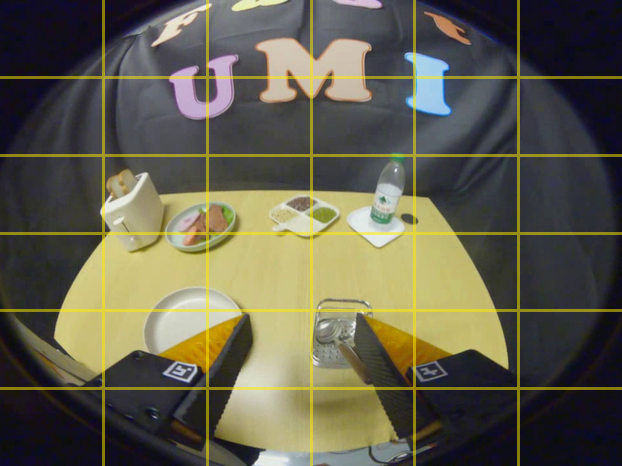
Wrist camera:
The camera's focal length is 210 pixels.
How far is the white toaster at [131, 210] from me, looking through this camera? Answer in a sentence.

The estimated depth of the white toaster at [131, 210] from the camera is 40.2 cm.

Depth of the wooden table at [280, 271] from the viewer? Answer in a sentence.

The wooden table at [280, 271] is at a depth of 43.9 cm.

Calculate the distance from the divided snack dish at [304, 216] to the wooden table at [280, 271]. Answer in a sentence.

The actual distance between the divided snack dish at [304, 216] and the wooden table at [280, 271] is close to 20.4 cm.

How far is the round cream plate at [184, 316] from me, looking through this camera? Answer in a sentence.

The round cream plate at [184, 316] is at a depth of 32.8 cm.

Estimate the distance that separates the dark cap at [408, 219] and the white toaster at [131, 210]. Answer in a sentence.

Between the dark cap at [408, 219] and the white toaster at [131, 210], the distance is 77.1 cm.

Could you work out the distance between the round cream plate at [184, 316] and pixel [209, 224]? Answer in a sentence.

The estimated distance from pixel [209, 224] to the round cream plate at [184, 316] is 29.3 cm.

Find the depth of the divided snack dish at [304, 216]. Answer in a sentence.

The distance between the lens and the divided snack dish at [304, 216] is 57.5 cm.

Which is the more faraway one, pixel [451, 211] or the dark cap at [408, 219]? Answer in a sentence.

Measured from the camera, the farther of pixel [451, 211] and the dark cap at [408, 219] is pixel [451, 211].

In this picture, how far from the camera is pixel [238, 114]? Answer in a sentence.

Pixel [238, 114] has a depth from the camera of 58.8 cm.

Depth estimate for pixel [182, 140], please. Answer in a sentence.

Pixel [182, 140] appears at a camera distance of 64.4 cm.

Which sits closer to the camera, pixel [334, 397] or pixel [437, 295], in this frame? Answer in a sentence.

Looking at pixel [334, 397] and pixel [437, 295], the camera sits closer to pixel [334, 397].

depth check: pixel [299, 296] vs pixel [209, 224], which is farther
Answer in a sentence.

Comparing pixel [209, 224] and pixel [299, 296], the more distant object is pixel [209, 224].

